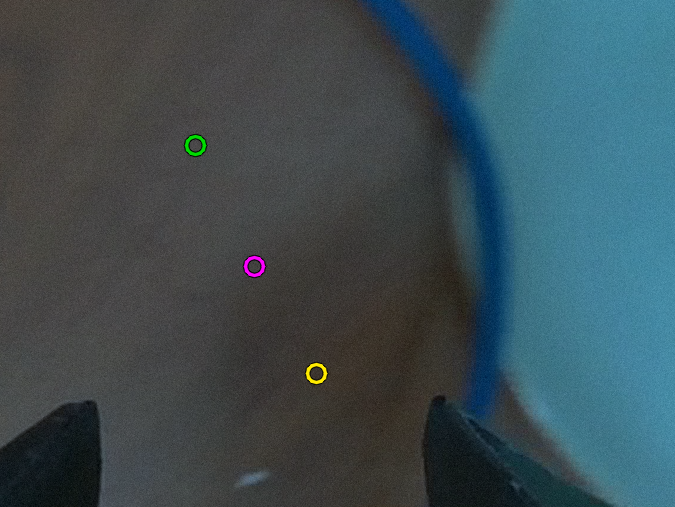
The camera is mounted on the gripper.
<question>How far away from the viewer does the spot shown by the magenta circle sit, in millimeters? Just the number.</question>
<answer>228</answer>
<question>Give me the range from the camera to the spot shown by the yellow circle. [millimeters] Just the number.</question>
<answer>228</answer>
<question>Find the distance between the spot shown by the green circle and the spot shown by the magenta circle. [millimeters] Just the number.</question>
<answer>33</answer>
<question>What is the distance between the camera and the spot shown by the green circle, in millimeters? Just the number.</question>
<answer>229</answer>
